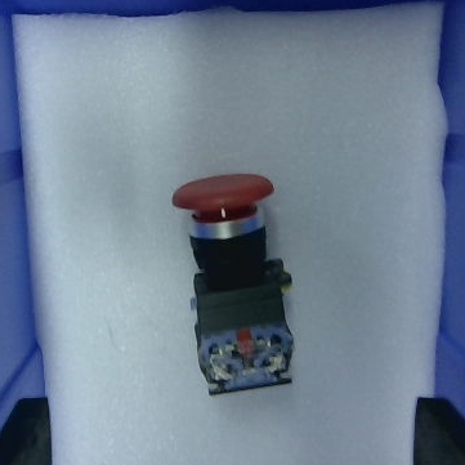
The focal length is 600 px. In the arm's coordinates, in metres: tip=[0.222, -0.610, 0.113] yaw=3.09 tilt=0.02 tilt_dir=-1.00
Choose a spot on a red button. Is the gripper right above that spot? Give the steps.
Red button: pixel (218, 199)
Where the gripper would land: (228, 333)
Gap right in the picture ≈ -0.003 m
Gap up in the picture ≈ 0.052 m
Picture right, in the arm's axes = (cos(yaw), sin(yaw)) = (cos(3.09), sin(3.09)) = (-0.999, 0.052)
Picture up, in the arm's axes = (-sin(yaw), cos(yaw)) = (-0.052, -0.999)
Move = gap right · picture right + gap up · picture up = -0.003 · (-0.999, 0.052) + 0.052 · (-0.052, -0.999) = (0.000, -0.052) m
New position = tip + move = (0.222, -0.610) + (0.000, -0.052) = (0.222, -0.662) m
Distance to move = √(0.000² + (-0.052)²) = 0.052 m
Lined up (within 0.02 m)? 0.052 ≥ 0.02, so no
